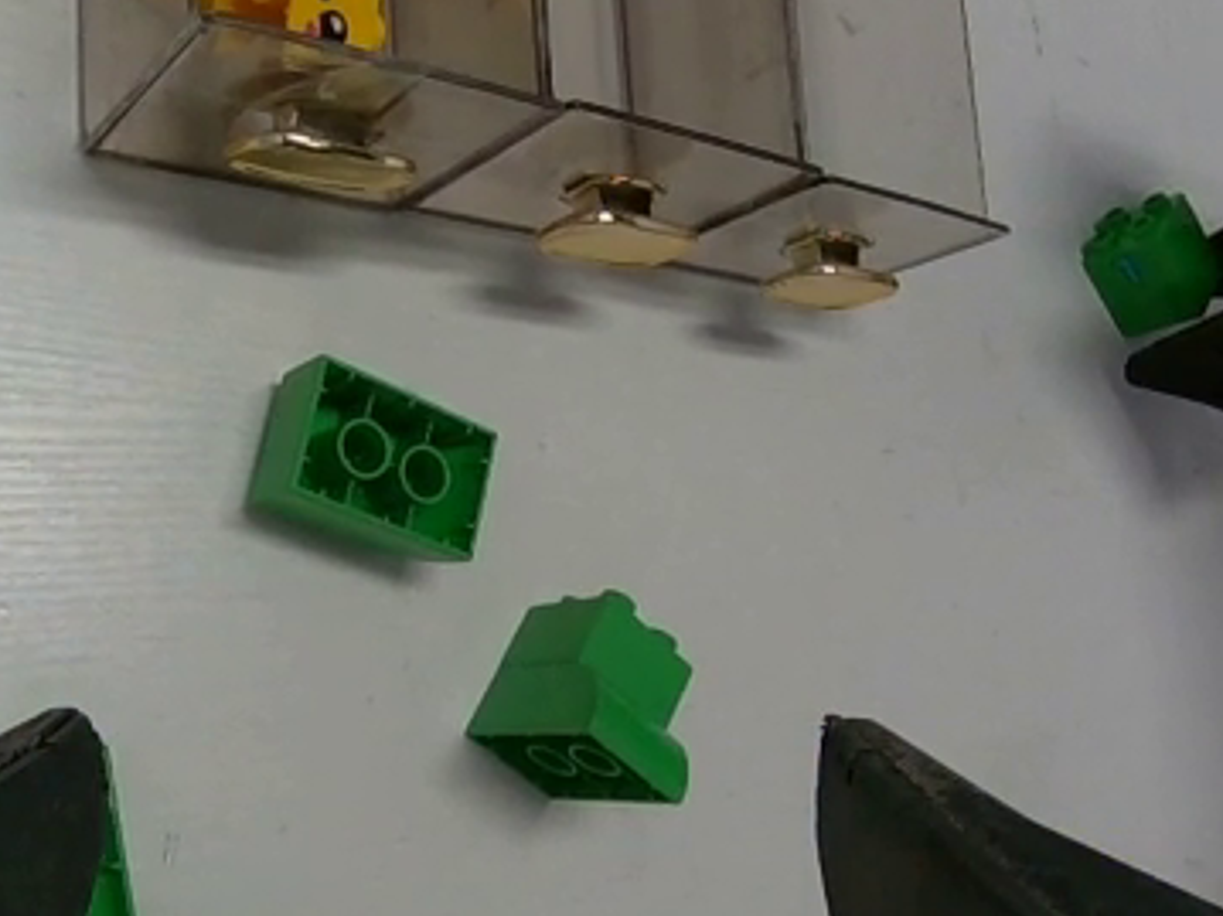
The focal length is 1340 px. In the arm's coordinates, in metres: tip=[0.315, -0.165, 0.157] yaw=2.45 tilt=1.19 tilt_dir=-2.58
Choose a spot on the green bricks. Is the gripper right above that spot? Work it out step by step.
Green bricks: at (376, 458)
Where the gripper would land: (27, 787)
Offset right in the picture ~ 0.064 m
Offset up in the picture ~ 0.074 m
Picture right, in the arm's axes = (cos(yaw), sin(yaw)) = (cos(2.45), sin(2.45)) = (-0.770, 0.638)
Picture up, in the arm's axes = (-sin(yaw), cos(yaw)) = (-0.638, -0.770)
Move = offset right * picture right + offset up * picture up = 0.064 * (-0.770, 0.638) + 0.074 * (-0.638, -0.770) = (-0.096, -0.016) m
New position = tip + move = (0.315, -0.165) + (-0.096, -0.016) = (0.219, -0.181) m
Length of the move = sqrt((-0.096)**2 + (-0.016)**2) = 0.097 m
Lined up (within 0.02 m)? 0.097 >= 0.02, so no
